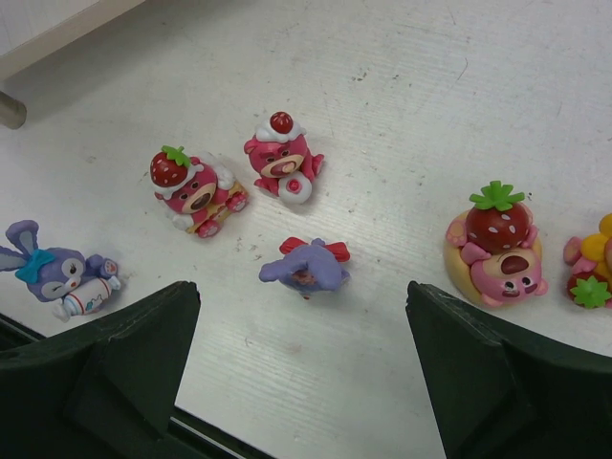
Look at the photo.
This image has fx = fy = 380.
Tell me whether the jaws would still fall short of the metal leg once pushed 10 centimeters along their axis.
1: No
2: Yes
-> 2: Yes
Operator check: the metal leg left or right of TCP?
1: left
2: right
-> 1: left
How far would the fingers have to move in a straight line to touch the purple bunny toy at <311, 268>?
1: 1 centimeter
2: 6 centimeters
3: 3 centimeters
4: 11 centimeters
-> 3: 3 centimeters
